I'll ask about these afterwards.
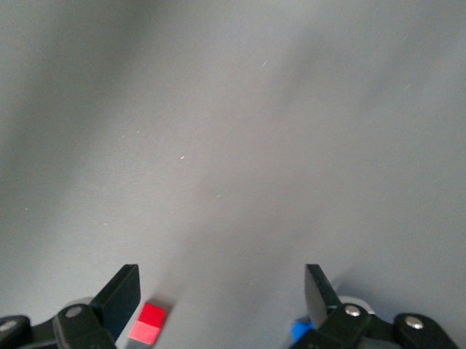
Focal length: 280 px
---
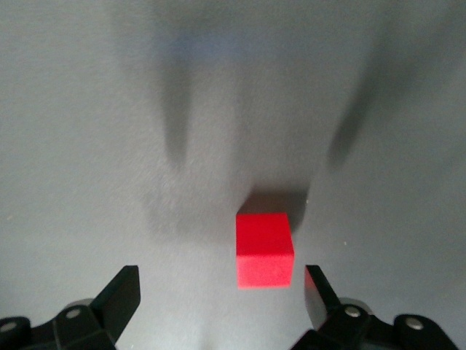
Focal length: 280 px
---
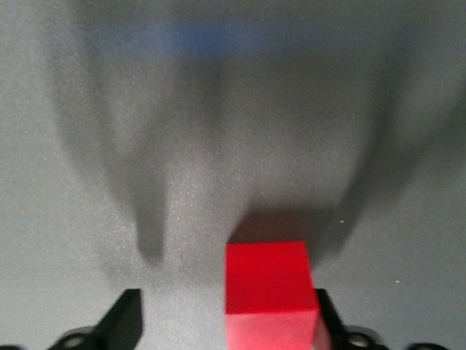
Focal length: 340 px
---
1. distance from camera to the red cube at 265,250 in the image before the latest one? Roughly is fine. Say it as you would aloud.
one hundred seventy millimetres
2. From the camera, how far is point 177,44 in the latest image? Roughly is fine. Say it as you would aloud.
one hundred one millimetres
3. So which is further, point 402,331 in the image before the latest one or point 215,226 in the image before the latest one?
point 215,226 in the image before the latest one
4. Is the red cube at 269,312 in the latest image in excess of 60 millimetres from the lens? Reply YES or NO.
YES
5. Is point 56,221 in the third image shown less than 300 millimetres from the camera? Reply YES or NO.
YES
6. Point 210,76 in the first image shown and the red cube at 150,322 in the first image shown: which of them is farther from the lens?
the red cube at 150,322 in the first image shown
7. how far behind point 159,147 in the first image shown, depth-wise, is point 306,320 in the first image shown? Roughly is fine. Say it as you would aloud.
eighty-two millimetres
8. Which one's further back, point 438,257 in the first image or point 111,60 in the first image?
point 438,257 in the first image
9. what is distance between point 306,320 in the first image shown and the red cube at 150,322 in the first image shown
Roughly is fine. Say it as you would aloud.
two hundred forty-one millimetres
